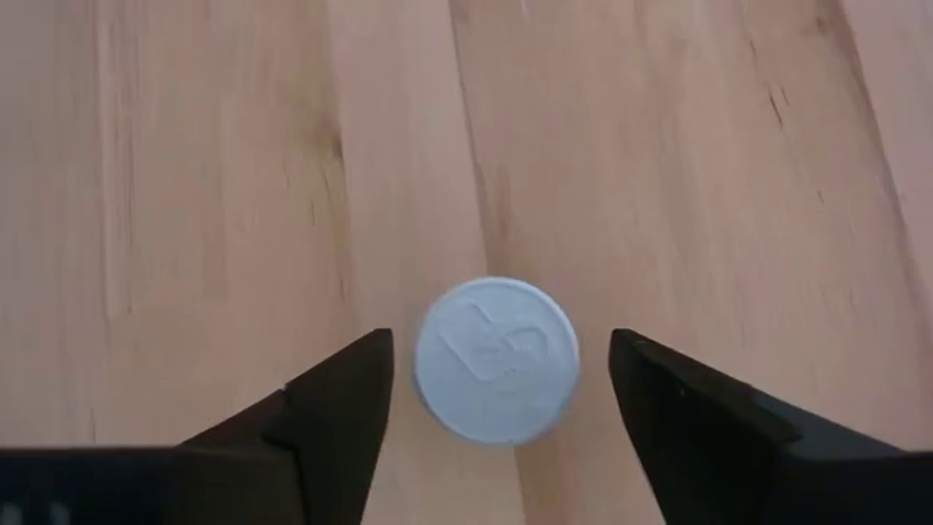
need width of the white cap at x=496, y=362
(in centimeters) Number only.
3.2
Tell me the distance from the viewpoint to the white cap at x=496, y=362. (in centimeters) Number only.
9.2
